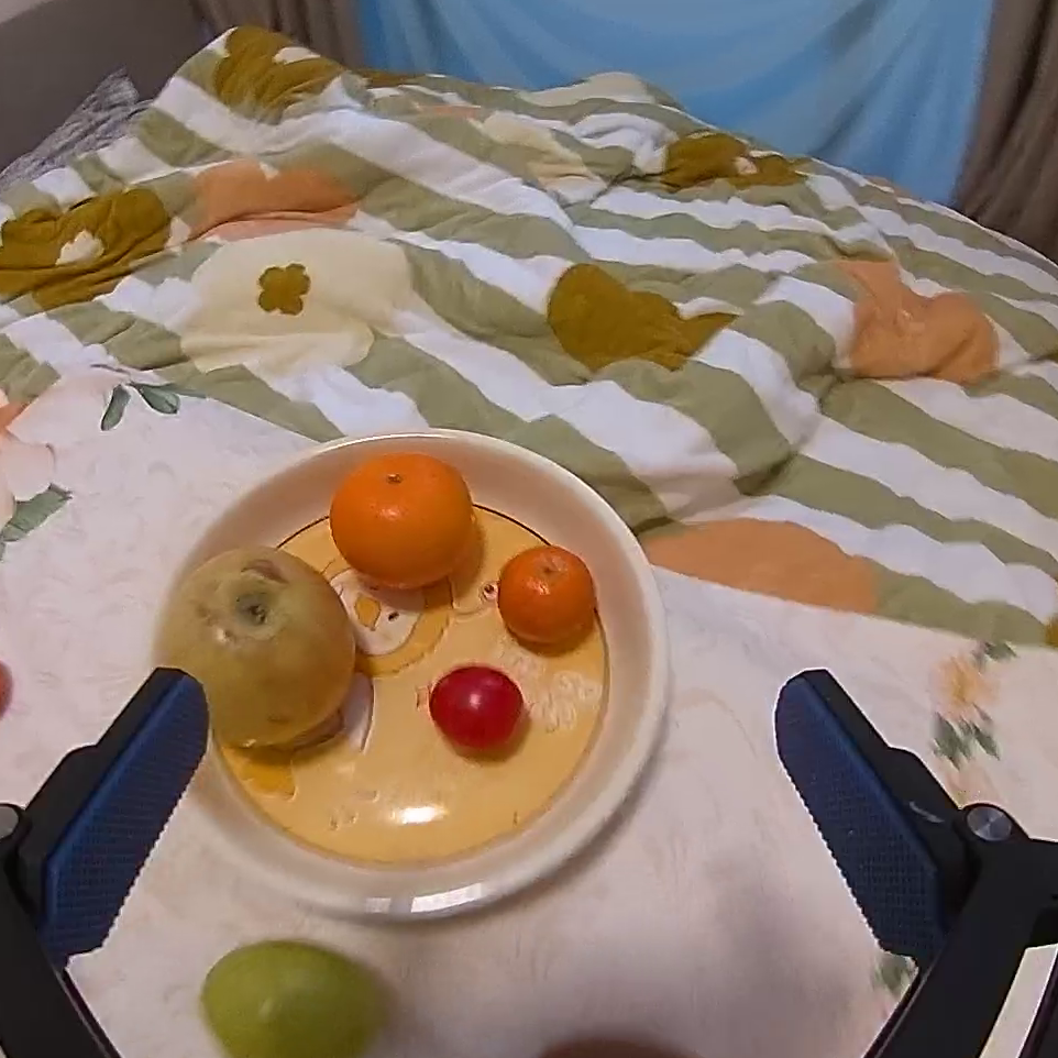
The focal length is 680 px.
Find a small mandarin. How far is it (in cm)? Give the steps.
Pixel: (547, 594)
Edges: (499, 612), (594, 588)
Apparent size = √((594 − 499)² + (612 − 588)²) = 98 px
Physical size ≈ 3.7 cm
Depth = focal length × physical size / apparent size = 680 × 3.7 / 98 = 25.7 cm
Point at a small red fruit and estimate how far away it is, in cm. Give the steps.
Pixel: (476, 708)
Edges: (457, 668), (497, 748)
Apparent size = √((497 − 457)² + (748 − 668)²) = 89 px
Physical size ≈ 3.1 cm
Depth = focal length × physical size / apparent size = 680 × 3.1 / 89 = 23.7 cm
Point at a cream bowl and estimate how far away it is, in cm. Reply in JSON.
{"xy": [630, 570], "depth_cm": 25.1}
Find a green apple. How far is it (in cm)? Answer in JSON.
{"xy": [290, 1009], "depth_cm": 14.5}
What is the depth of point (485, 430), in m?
0.59
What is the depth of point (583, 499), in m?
0.27
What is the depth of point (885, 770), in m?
0.07
